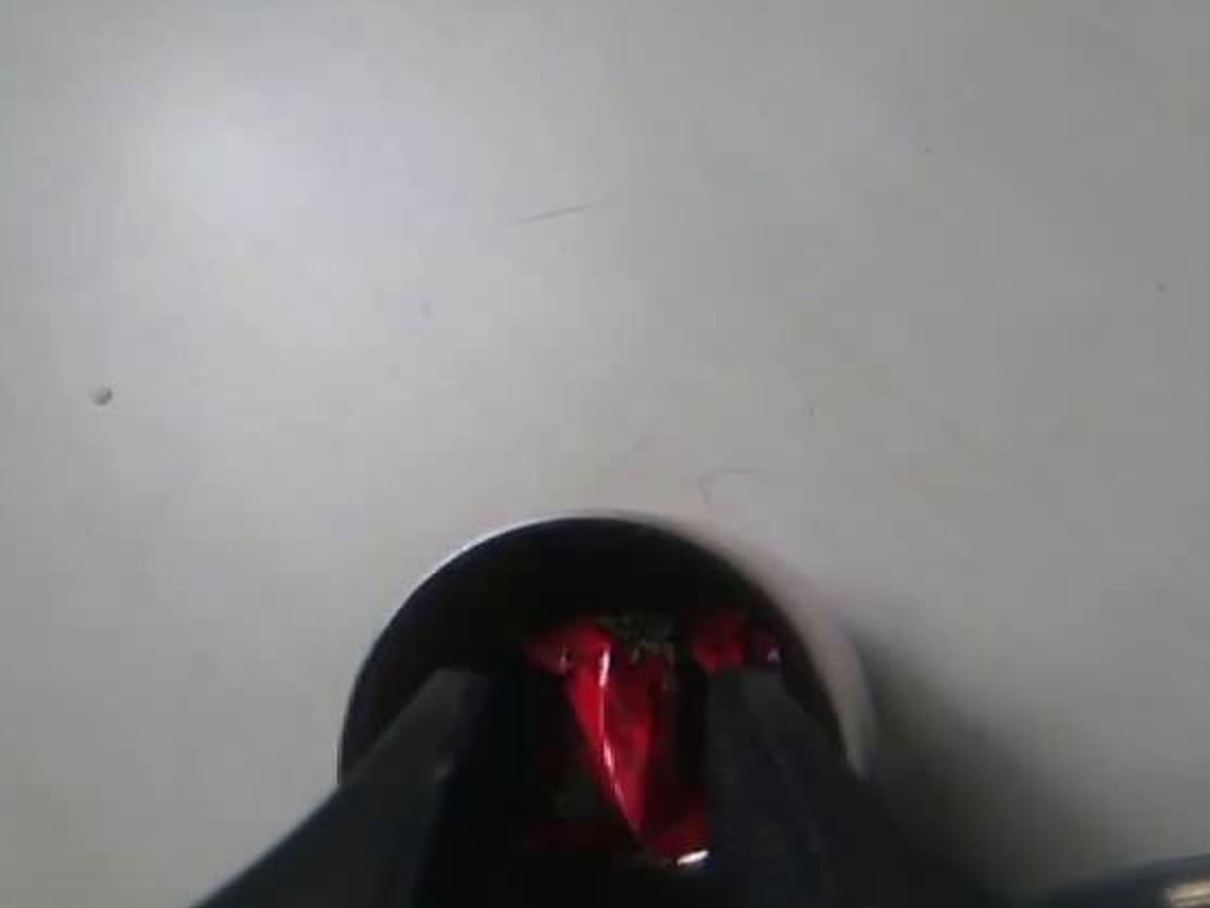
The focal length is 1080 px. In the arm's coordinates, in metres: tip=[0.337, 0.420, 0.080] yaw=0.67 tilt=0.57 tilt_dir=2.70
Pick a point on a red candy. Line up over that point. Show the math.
Red candy: pixel (631, 725)
Spot straight below the gripper: (673, 715)
Offset right in the picture ≈ -0.006 m
Offset up in the picture ≈ -0.001 m
Picture right, in the arm's axes = (cos(yaw), sin(yaw)) = (cos(0.67), sin(0.67)) = (0.784, 0.621)
Picture up, in the arm's axes = (-sin(yaw), cos(yaw)) = (-0.621, 0.784)
Move = offset right × picture right + offset up × picture up = -0.006 × (0.784, 0.621) + (-0.001) × (-0.621, 0.784) = (-0.004, -0.005) m
Goal = tip + move = (0.337, 0.420) + (-0.004, -0.005) = (0.333, 0.415) m
Distance to move = √((-0.004)² + (-0.005)²) = 0.006 m
Lined up before moving (within 0.02 m)? 0.006 < 0.02, so yes
